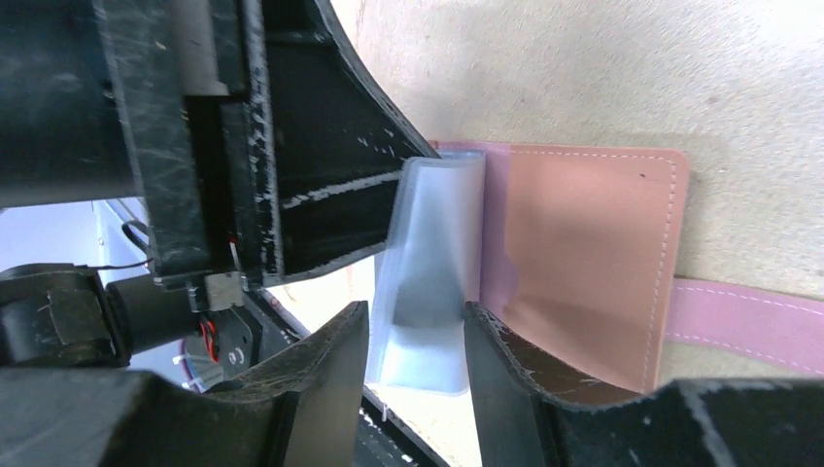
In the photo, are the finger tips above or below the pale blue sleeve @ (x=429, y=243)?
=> Below
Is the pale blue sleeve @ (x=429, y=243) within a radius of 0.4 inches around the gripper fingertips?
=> No
